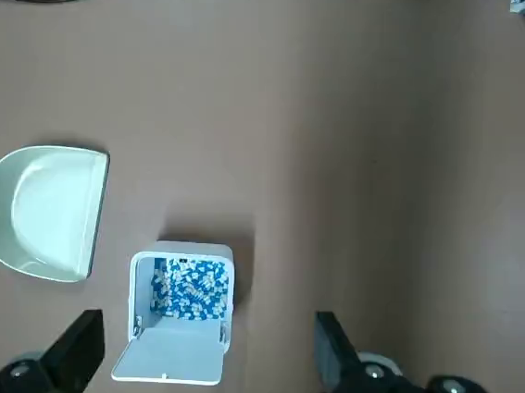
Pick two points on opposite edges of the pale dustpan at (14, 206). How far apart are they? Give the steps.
Actual size ≈ 20.4 cm
Edge pixels: (5, 263), (25, 147)
Size in pixels = √((25 − 5)² + (263 − 147)²) = 118 px
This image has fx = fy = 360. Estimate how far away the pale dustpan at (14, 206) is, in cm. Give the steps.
Distance = focal length × actual size / size in pixels = 360 × 20.4 / 118 = 62.2 cm
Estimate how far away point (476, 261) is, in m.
0.621
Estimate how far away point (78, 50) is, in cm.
61.3
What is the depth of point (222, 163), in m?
0.620
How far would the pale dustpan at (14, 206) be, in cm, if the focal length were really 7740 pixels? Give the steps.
Distance = focal length × actual size / size in pixels = 7740 × 20.4 / 118 = 1338.1 cm
